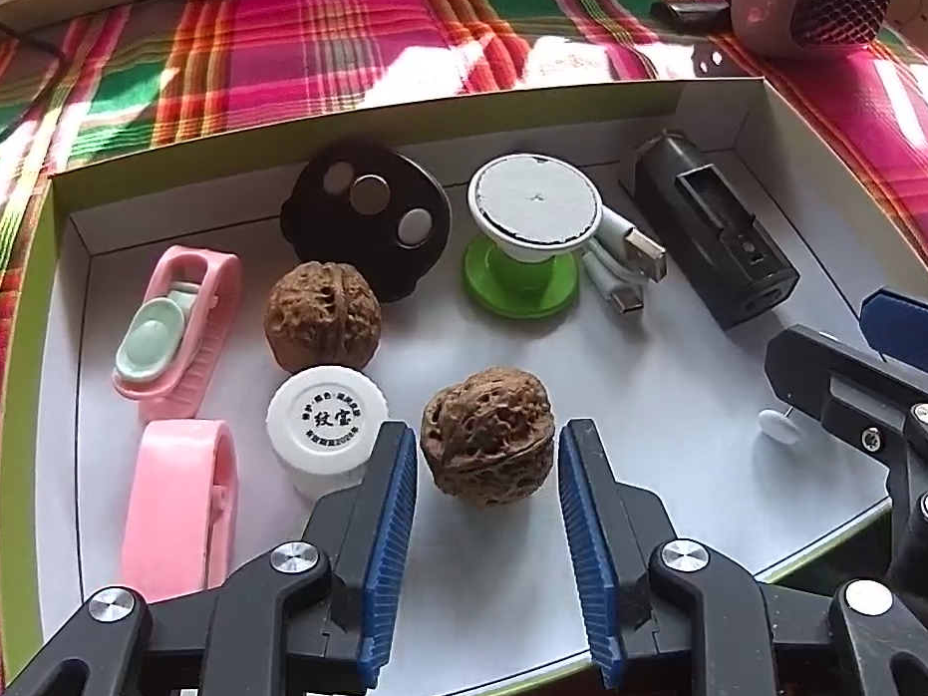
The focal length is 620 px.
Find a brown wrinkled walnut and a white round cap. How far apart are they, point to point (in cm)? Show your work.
Brown wrinkled walnut: at (486, 440), depth ~ 11.6 cm
White round cap: at (326, 413), depth ~ 12.4 cm
Offset across the image ~ 3.4 cm
Depth offset = 12.4 - 11.6 = 0.8 cm
Total distance = sqrt(offset across the image**2 + depth offset**2) = sqrt(3.4**2 + 0.8**2) = 3.5 cm
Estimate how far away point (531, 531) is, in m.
0.130
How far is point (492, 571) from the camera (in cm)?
12.4
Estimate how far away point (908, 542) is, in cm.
7.0
